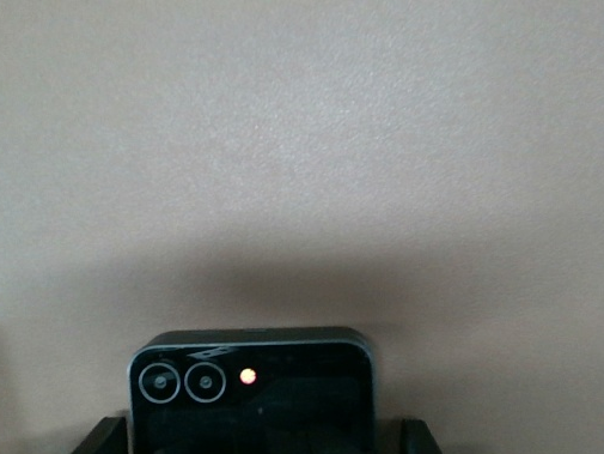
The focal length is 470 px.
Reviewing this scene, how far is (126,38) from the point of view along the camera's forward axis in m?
0.141

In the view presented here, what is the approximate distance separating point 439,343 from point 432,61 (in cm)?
8.5

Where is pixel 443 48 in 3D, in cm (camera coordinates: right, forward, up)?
(4.2, 14.0, 5.2)

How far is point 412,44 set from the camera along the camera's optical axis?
140mm

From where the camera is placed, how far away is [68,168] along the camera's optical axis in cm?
14.3

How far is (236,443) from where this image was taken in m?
0.129

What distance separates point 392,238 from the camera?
0.468ft

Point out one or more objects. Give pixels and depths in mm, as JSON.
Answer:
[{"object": "black folded phone", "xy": [250, 435], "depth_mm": 129}]

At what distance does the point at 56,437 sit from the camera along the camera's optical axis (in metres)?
0.146

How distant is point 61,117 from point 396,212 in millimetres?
107

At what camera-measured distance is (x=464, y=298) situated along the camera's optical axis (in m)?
0.143

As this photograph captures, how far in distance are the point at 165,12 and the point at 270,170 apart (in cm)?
5.6

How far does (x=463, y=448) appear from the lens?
0.145m

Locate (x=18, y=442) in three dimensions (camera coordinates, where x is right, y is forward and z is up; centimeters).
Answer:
(-9.4, 14.7, -7.1)

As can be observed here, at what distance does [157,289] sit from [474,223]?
3.94 inches
